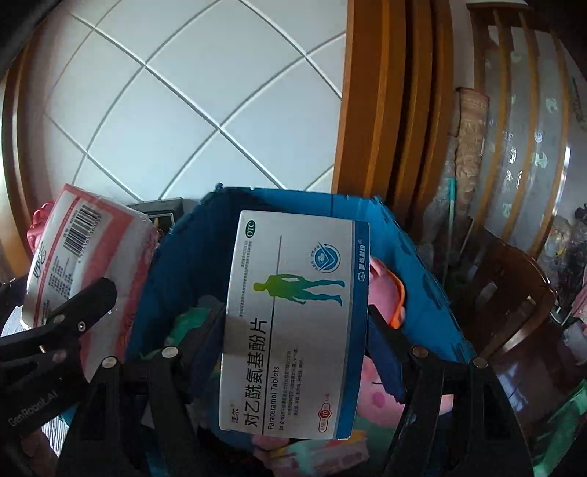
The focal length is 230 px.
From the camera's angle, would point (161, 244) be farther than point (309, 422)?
Yes

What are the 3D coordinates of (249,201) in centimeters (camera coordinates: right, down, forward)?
(-10.9, -11.7, 54.8)

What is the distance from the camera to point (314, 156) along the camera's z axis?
0.830m

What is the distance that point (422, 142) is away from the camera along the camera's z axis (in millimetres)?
721

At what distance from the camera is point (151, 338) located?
23.5cm

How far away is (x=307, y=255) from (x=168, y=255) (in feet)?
0.883

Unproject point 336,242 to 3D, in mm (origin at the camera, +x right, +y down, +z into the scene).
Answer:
(22, -3, 111)

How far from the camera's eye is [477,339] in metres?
0.753

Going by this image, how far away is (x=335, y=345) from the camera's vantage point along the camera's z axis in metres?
0.096

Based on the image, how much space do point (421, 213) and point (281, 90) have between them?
793 millimetres

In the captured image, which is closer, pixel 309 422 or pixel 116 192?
pixel 309 422

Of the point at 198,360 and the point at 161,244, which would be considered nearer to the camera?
the point at 198,360

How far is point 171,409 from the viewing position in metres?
0.047

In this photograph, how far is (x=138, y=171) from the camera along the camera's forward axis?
687 millimetres

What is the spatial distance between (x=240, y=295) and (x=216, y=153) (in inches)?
30.73

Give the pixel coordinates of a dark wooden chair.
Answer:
(513, 293)

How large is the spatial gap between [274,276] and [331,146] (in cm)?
84.3

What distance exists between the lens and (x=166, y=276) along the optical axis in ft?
0.946

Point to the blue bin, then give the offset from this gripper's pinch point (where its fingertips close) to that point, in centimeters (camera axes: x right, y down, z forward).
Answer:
(190,257), offset (-18.0, -2.1, 23.7)
